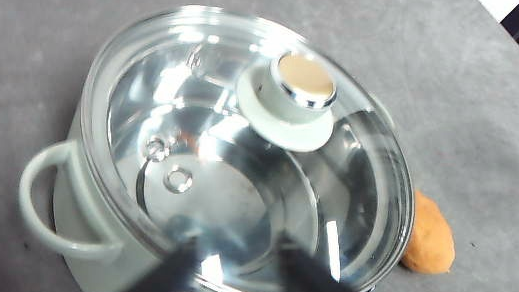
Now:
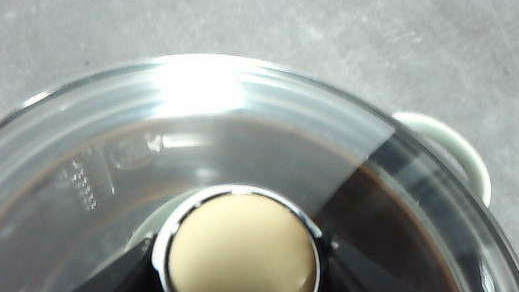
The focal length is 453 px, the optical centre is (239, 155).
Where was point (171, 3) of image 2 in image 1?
[200, 4]
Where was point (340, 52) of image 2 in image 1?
hidden
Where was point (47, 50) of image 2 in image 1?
[109, 4]
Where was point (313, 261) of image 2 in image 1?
moved
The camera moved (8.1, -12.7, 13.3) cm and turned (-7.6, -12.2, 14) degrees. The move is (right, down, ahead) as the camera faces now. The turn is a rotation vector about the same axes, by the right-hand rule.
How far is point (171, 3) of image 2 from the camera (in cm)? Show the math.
Same point in image 1: (200, 4)
Lens distortion: small
With the camera's turn undone = (200, 4) rotated by (7.6, 12.2, -14) degrees = (252, -62)
Disparity in x = 252 − 171 = 81 px
Pixels from centre = 252 − 239 = 13 px
Depth = (focal length × move right − pixels from centre × move ahead) ÷ disparity = (453 × 8.1 − 13 × 13.3) ÷ 81 = (3669.3 − 172.9) ÷ 81 = 3496.4 ÷ 81 = 43.2 cm
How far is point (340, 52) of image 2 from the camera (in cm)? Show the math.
Same point in image 1: hidden, so can't triangulate
Depth ≈ 42.6 cm
